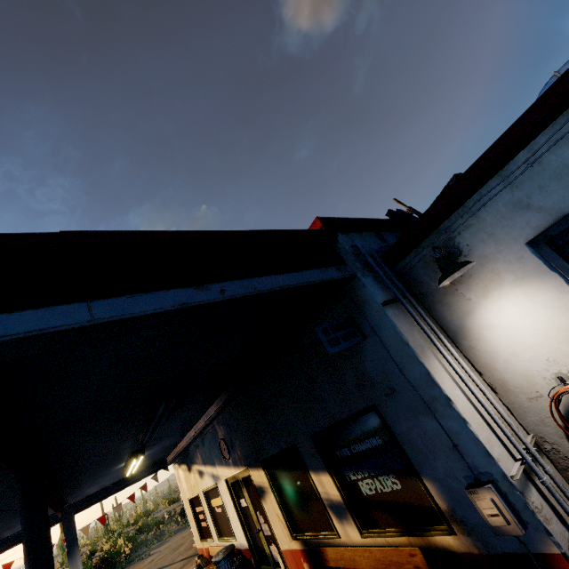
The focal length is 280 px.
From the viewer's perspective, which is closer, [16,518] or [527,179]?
[527,179]

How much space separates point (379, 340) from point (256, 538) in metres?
7.28

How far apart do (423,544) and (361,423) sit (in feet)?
4.98

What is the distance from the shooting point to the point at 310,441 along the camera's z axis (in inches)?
199

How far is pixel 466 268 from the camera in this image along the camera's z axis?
3.37 m

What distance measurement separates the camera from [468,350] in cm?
375

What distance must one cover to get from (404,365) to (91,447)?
5.89 metres

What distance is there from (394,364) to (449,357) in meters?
0.63

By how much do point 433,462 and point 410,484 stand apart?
24.2 inches

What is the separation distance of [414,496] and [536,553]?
122 centimetres

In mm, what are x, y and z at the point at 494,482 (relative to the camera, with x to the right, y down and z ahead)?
(2136, 2010, 2891)

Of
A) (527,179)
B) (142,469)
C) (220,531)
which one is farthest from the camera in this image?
(142,469)

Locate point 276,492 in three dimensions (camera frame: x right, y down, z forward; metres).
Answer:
(-0.17, 4.57, 6.24)

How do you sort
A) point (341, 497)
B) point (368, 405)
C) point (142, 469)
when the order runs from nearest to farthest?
point (368, 405) < point (341, 497) < point (142, 469)

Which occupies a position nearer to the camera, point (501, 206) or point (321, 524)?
point (501, 206)

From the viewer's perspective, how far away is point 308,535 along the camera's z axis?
5516mm

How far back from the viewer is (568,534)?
2703mm

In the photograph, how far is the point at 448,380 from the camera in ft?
10.9

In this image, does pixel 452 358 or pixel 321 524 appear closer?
pixel 452 358

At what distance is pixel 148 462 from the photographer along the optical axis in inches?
428

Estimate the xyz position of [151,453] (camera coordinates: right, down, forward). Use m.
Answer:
(-4.46, 5.68, 9.54)

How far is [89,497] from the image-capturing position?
35.2ft

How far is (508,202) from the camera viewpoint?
3232 millimetres
